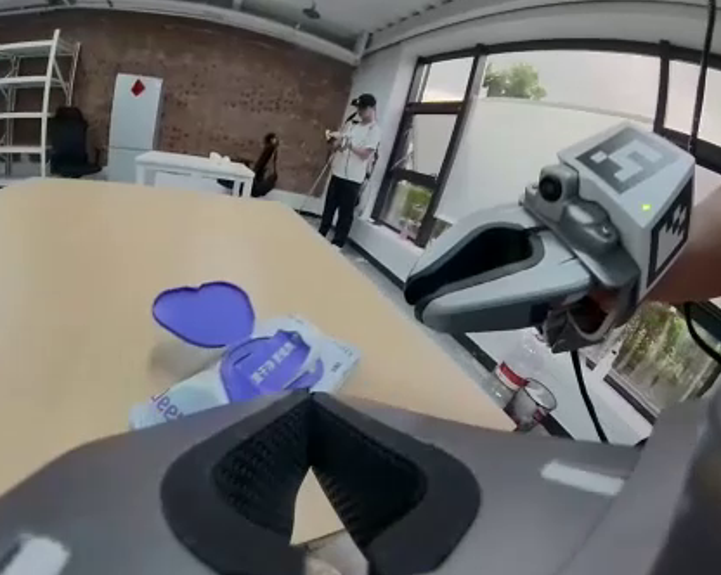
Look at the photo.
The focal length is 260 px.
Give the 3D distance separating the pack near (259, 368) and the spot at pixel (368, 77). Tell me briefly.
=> About 4.42 meters.
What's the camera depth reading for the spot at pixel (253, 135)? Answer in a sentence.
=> I'd say 3.36 meters.
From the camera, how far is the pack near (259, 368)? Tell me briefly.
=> Around 0.20 meters.
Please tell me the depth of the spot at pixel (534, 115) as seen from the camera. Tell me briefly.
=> 1.87 meters.
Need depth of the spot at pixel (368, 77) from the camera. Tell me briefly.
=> Somewhere near 3.24 meters.
